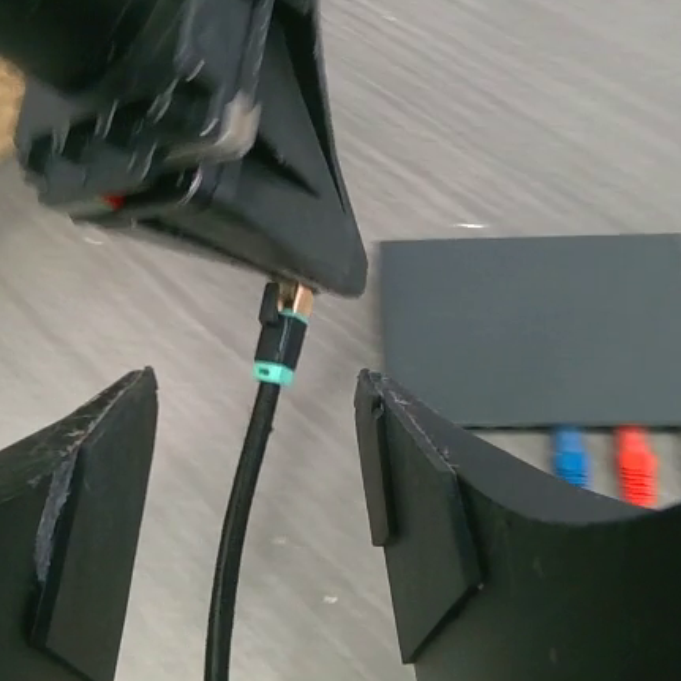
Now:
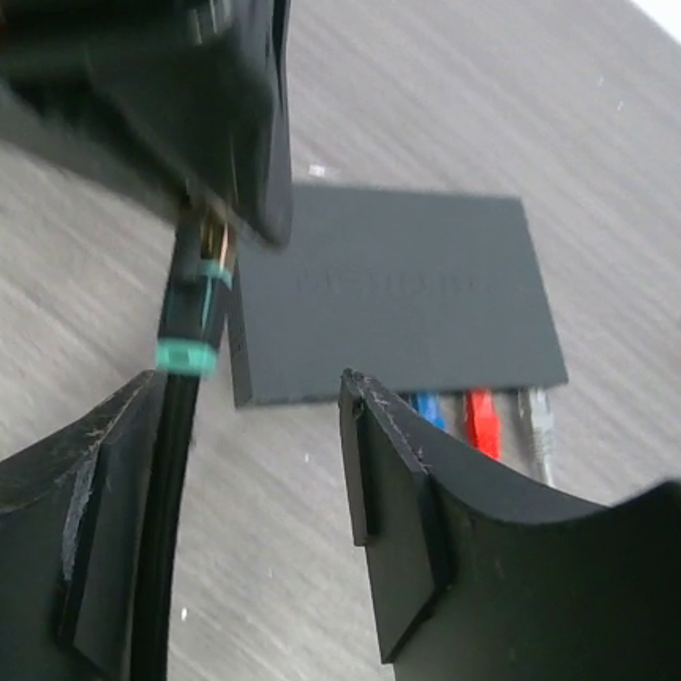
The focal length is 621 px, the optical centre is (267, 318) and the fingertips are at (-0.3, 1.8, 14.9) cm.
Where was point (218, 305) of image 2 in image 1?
[292, 337]
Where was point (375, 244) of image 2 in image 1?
[515, 288]
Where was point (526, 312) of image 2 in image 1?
out of view
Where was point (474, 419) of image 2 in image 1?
[623, 455]
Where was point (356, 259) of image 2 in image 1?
[495, 303]
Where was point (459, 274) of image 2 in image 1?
[607, 312]
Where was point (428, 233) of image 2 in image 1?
[575, 274]
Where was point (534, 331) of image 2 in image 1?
out of view
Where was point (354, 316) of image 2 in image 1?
[492, 354]
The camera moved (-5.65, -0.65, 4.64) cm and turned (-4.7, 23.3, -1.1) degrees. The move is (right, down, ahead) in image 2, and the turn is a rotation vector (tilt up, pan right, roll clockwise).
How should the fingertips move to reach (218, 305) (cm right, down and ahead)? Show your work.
Same point in image 1: (292, 337)
Lens distortion: small
Without the rotation = (292, 337) rotated by (4.7, -23.3, 1.1) degrees = (29, 283)
Parallax in x = 29 - 218 = -189 px
Pixels from centre = 29 - 267 = -238 px
Depth = (focal length * move right - pixels from centre * move ahead) / parallax = (621 * (-5.65) - (-238) * 4.64) / (-189) = (-3508.65 - (-1104.32)) / (-189) = -2404.33 / (-189) = 12.7 cm
Right of the camera = (x - centre x) * depth / focal length = (218 - 267) * 12.7 / 621 = -1.0 cm
Down from the camera = (y - centre y) * depth / focal length = (305 - 318) * 12.7 / 621 = -0.3 cm
Offset = (right, down, depth) - fingertips = (-1.0, -0.3, 12.7) - (-0.3, 1.8, 14.9) = (-0.7, -2.1, -2.2) cm
Between the fingers? no
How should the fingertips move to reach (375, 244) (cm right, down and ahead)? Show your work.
Same point in image 1: (515, 288)
Lens distortion: small
Without the rotation = (515, 288) rotated by (4.7, -23.3, 1.1) degrees = (252, 242)
Parallax in x = 252 - 375 = -123 px
Pixels from centre = 252 - 267 = -15 px
Depth = (focal length * move right - pixels from centre * move ahead) / parallax = (621 * (-5.65) - (-15) * 4.64) / (-123) = (-3508.65 - (-69.6)) / (-123) = -3439.05 / (-123) = 28.0 cm
Right of the camera = (x - centre x) * depth / focal length = (375 - 267) * 28.0 / 621 = 4.9 cm
Down from the camera = (y - centre y) * depth / focal length = (244 - 318) * 28.0 / 621 = -3.3 cm
Offset = (right, down, depth) - fingertips = (4.9, -3.3, 28.0) - (-0.3, 1.8, 14.9) = (5.2, -5.1, 13.1) cm
Between the fingers? no
